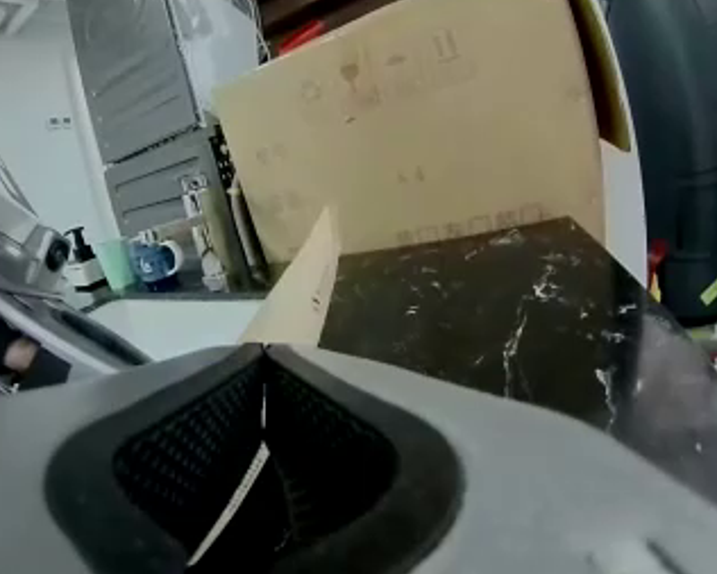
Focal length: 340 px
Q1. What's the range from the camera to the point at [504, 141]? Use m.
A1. 0.393 metres

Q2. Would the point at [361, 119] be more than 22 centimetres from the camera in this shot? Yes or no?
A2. Yes

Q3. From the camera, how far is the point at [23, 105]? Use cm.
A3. 139.6 centimetres

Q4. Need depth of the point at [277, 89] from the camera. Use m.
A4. 0.402 metres

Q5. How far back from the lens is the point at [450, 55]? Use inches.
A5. 13.6 inches

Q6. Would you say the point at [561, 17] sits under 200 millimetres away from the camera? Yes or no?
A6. No

